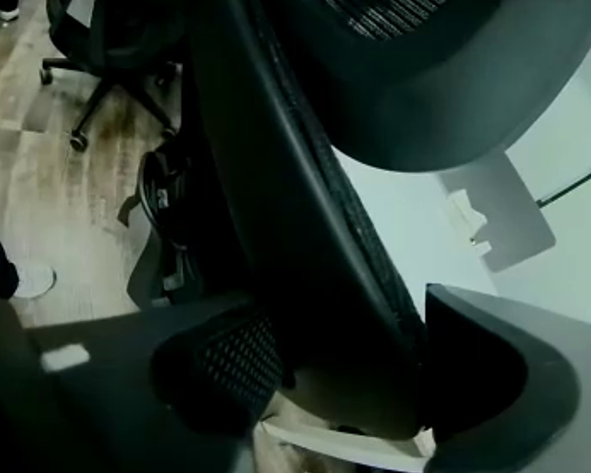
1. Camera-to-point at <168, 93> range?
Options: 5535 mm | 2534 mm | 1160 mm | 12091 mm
1160 mm
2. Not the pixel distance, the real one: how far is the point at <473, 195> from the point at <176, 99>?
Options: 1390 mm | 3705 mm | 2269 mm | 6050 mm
1390 mm
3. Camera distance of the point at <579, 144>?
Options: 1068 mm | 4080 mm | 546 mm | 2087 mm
546 mm
